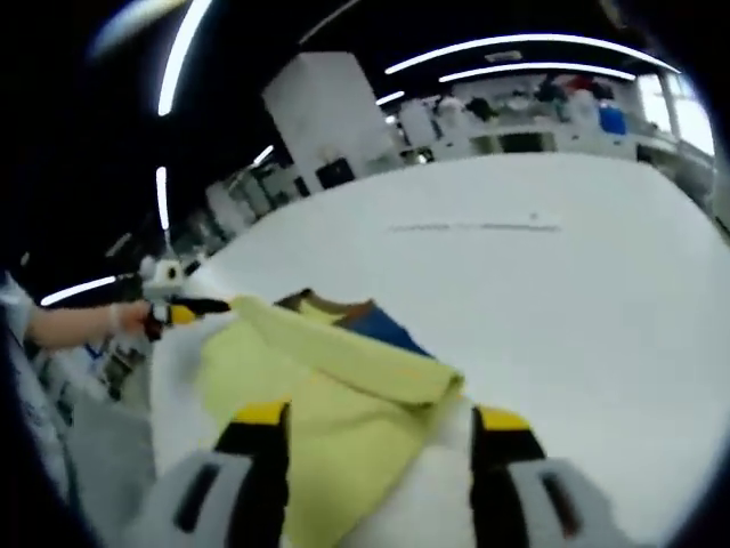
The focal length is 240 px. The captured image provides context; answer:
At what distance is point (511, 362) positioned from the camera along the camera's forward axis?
150 mm

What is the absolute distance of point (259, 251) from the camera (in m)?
0.739

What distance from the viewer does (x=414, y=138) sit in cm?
202.6

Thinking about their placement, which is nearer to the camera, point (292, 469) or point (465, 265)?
point (292, 469)

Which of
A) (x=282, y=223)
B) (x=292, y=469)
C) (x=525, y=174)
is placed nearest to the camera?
(x=292, y=469)

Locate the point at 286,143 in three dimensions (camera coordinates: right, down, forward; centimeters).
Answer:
(-126.4, -213.3, 271.2)

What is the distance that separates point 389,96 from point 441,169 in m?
5.241

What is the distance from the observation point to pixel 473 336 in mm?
183

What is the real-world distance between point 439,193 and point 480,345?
1.426 feet

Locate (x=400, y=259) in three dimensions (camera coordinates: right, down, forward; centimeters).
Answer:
(3.4, -4.8, 32.6)

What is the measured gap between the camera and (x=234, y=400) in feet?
0.713

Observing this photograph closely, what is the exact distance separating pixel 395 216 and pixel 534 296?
35.1cm

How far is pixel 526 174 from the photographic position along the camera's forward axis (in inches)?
17.53

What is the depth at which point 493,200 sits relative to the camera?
37.8 centimetres

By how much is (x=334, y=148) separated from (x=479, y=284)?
9.473 feet

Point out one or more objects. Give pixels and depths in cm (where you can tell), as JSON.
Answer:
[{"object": "dark ceiling", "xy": [376, 34]}, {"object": "white pillar", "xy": [325, 114], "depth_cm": 220.6}]

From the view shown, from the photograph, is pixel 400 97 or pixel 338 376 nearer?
pixel 338 376

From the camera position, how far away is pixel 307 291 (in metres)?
0.337
